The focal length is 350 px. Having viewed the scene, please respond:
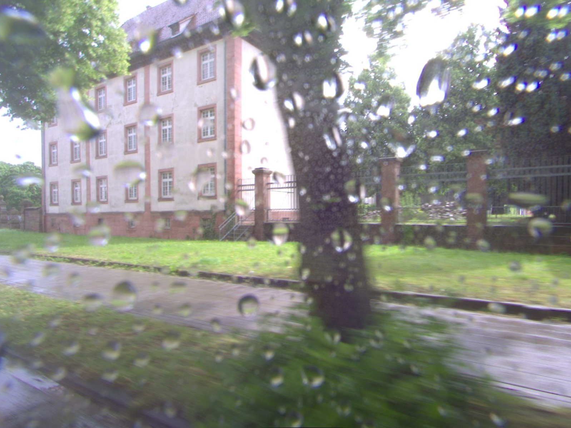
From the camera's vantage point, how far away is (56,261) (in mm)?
11763

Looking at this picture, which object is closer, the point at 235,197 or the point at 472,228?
the point at 472,228

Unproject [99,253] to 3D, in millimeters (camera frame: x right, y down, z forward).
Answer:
(-6258, 1296, 12125)

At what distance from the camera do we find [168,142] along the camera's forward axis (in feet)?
76.6

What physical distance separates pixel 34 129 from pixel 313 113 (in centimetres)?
1414

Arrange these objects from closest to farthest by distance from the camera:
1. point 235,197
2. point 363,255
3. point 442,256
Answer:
point 363,255 → point 442,256 → point 235,197

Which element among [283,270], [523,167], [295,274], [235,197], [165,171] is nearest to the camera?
[295,274]

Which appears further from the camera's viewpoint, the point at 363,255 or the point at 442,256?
the point at 442,256

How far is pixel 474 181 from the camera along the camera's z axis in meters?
12.9

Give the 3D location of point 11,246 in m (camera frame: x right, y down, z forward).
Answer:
(-11.85, 1.36, 15.81)

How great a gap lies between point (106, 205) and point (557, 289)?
92.8 ft

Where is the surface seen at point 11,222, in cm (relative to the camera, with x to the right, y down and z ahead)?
(-2758, 82, 3684)

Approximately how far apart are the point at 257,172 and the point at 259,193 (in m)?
1.08

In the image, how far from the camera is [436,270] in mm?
7317

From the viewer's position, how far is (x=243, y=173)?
2039 centimetres

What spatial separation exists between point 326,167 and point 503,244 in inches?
494

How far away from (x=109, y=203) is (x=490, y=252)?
25566 mm

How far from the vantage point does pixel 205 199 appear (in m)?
21.2

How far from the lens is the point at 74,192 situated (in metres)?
29.9

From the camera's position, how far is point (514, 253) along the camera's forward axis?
437 inches

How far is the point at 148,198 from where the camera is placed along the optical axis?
24.3m

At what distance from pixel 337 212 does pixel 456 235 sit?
12538mm

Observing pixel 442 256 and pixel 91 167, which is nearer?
pixel 442 256
